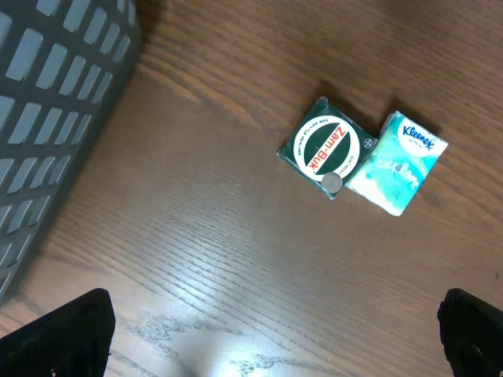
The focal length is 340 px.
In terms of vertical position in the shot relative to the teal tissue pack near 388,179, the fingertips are further down.
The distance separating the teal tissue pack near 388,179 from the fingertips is 21.2 centimetres.
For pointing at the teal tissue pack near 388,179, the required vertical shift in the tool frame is down.
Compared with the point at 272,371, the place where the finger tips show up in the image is higher.
